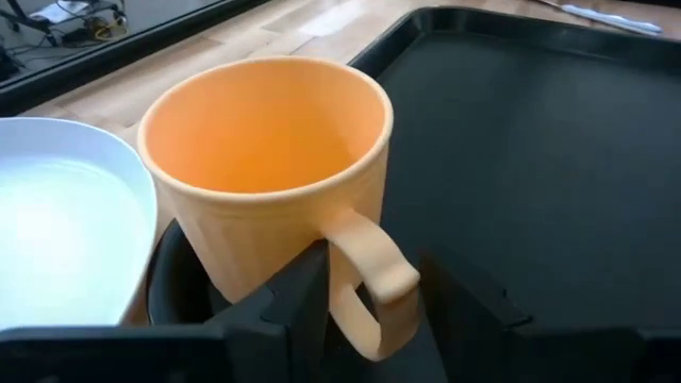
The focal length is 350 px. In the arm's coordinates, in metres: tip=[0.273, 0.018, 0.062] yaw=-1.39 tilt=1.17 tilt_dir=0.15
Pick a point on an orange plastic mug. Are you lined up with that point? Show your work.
Orange plastic mug: pixel (279, 181)
Where the gripper would land if it went straight down: (375, 254)
Gap right in the image ≈ -0.042 m
Gap up in the image ≈ 0.068 m
Image right, in the arm's axes = (cos(yaw), sin(yaw)) = (cos(-1.39), sin(-1.39)) = (0.180, -0.984)
Image up, in the arm's axes = (-sin(yaw), cos(yaw)) = (0.984, 0.180)
Move = gap right × image right + gap up × image up = -0.042 × (0.180, -0.984) + 0.068 × (0.984, 0.180) = (0.059, 0.054) m
Target = tip + move = (0.273, 0.018) + (0.059, 0.054) = (0.332, 0.072) m
Length of the move = √(0.059² + 0.054²) = 0.080 m
Lined up (within 0.02 m)? 0.080 ≥ 0.02, so no
